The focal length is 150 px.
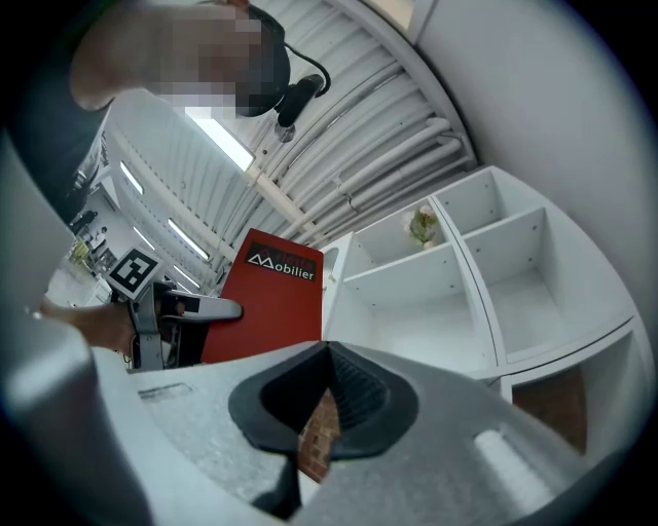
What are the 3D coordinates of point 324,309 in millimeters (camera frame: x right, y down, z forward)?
(-18, 170, 521)

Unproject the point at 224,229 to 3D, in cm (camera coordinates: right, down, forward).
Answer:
(-200.1, -58.7, 260.5)

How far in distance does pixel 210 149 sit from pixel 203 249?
262.4 cm

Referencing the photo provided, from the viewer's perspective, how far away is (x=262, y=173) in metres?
1.575

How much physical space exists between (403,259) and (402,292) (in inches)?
6.10

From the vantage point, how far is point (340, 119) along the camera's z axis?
3.401 ft

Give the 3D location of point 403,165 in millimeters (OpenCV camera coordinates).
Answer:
(561, -720, 1012)

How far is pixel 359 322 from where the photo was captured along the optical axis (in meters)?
0.586

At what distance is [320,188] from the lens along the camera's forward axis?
156.9 centimetres

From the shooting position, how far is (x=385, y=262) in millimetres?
860

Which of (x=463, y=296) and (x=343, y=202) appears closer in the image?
(x=463, y=296)

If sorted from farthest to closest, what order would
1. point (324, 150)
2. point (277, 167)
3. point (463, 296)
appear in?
point (277, 167) → point (324, 150) → point (463, 296)

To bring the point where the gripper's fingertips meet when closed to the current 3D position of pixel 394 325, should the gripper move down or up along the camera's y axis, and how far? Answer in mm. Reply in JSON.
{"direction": "down", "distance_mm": 209}

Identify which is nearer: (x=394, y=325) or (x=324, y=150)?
(x=394, y=325)

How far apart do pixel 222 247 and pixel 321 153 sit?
2.886m

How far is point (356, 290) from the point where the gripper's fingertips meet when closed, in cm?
52.1

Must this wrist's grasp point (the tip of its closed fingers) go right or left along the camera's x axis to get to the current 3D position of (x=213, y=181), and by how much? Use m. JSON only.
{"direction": "left", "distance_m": 1.733}

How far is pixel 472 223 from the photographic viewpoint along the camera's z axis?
53.7 centimetres

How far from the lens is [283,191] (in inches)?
67.75

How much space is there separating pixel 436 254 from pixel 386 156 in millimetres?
864

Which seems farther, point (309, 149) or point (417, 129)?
point (309, 149)

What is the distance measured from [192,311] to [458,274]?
640 mm

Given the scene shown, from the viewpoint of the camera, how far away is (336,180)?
1.311m

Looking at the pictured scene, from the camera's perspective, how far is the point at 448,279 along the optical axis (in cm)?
44.6

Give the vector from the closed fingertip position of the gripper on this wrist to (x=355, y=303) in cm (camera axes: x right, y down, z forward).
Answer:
(10.9, 12.1, 50.0)

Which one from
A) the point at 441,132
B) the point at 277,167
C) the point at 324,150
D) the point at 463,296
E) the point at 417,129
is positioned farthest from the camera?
the point at 277,167

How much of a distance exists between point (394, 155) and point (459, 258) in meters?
0.909
